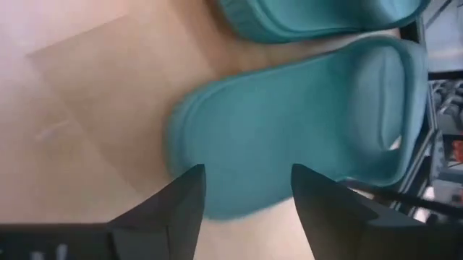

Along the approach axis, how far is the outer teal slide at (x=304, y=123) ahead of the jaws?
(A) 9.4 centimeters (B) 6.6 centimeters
B
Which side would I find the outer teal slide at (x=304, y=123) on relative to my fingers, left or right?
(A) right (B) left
A
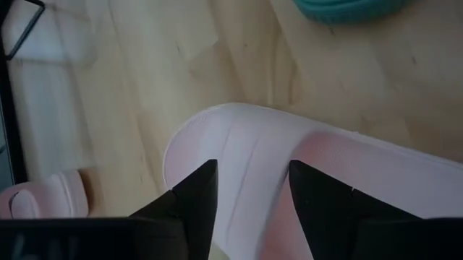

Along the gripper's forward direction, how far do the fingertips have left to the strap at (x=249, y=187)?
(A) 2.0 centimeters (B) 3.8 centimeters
A
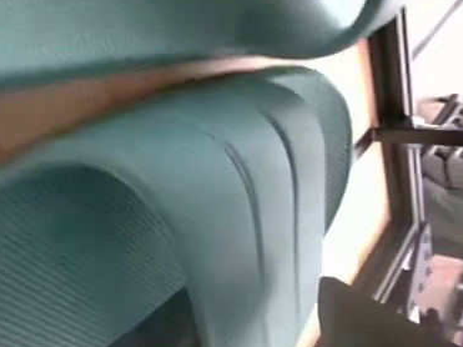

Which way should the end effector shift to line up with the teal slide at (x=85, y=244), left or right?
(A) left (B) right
A
